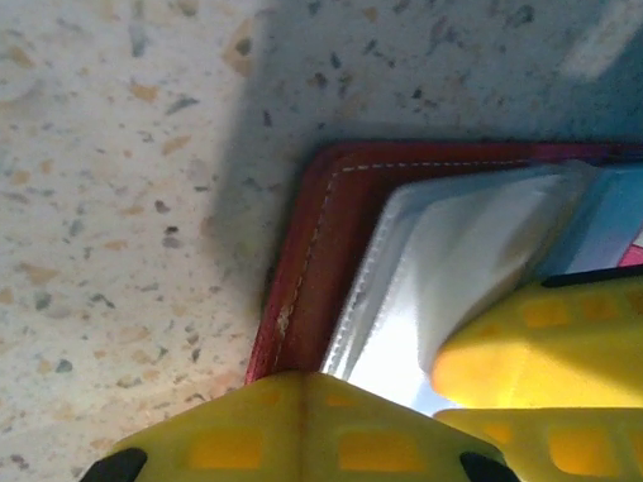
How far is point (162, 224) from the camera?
0.202 feet

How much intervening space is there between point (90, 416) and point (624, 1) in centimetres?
12.4

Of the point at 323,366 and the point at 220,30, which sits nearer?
the point at 220,30

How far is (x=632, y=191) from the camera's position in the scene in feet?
0.474

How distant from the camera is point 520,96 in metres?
0.096

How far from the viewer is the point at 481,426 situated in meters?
0.102

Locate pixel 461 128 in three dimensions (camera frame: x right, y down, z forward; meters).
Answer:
(0.025, -0.020, 0.090)

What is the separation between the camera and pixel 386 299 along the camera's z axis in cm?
9.5

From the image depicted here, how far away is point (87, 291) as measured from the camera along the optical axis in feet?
0.198

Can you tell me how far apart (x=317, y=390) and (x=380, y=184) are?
0.035 meters

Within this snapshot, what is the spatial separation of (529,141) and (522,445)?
0.062m

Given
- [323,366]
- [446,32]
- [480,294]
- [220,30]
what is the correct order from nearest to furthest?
[220,30] < [446,32] < [323,366] < [480,294]

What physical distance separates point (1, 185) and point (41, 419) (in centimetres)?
3.8

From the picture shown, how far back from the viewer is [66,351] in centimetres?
6.4

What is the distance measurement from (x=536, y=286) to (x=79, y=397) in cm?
11.2

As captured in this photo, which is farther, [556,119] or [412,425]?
[556,119]

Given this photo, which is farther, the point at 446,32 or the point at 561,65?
the point at 561,65

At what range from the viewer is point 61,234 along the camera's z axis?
0.054 meters

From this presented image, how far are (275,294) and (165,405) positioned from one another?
0.090ft

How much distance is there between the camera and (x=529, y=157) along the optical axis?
0.105m

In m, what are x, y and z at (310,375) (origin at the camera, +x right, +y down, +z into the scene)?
(-0.002, 0.023, 0.088)

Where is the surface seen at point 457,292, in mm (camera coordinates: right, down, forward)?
(30, 12, 113)

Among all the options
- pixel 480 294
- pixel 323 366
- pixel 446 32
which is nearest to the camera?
pixel 446 32
